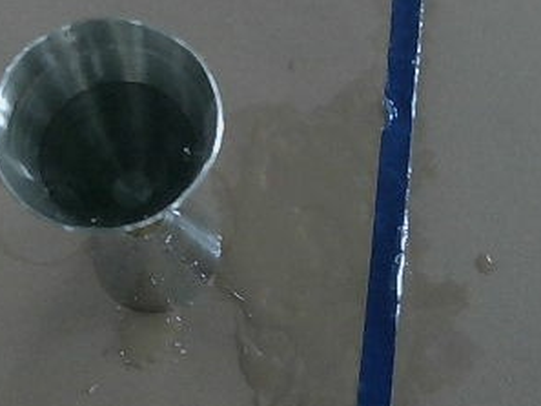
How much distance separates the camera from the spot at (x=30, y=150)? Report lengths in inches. 7.3 inches
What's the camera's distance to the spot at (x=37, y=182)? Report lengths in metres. 0.184 metres
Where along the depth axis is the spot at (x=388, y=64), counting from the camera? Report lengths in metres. 0.301 metres
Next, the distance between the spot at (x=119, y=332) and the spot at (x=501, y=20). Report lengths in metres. 0.174 metres
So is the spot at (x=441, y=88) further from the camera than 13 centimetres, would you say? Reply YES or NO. YES
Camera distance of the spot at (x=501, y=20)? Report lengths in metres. 0.308 metres
